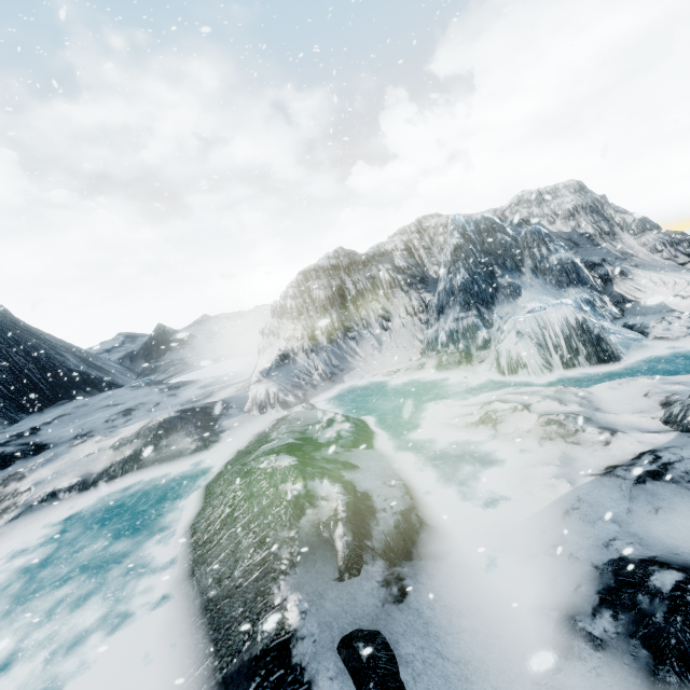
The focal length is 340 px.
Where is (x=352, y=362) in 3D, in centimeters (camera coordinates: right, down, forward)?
(28, 72, 1398)

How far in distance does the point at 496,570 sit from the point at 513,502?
1174 mm

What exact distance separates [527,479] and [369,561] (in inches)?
114

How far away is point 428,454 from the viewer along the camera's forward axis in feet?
23.8

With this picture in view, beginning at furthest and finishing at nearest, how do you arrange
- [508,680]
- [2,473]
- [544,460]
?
[2,473], [544,460], [508,680]

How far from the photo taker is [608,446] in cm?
558

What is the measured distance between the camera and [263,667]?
351cm

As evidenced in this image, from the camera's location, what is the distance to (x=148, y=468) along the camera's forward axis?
9.68 metres

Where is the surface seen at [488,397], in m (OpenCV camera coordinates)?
(3.61, 1.31, 8.65)

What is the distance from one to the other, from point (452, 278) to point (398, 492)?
35.7 feet

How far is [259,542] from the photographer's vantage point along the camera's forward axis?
496cm

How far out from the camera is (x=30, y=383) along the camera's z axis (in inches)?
888

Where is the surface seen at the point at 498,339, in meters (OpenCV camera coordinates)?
(4.71, -0.18, 10.59)

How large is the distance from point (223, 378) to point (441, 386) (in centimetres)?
1393

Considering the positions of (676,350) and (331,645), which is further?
(676,350)

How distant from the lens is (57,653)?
4.80 m

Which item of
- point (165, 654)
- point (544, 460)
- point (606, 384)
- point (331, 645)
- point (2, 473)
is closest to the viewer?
point (331, 645)

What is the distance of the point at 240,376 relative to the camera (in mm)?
19438

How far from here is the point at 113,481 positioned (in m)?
9.43

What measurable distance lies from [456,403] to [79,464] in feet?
37.6

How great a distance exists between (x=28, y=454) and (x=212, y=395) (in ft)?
23.0

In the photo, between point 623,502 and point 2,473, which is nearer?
point 623,502

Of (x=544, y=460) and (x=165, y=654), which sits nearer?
(x=165, y=654)
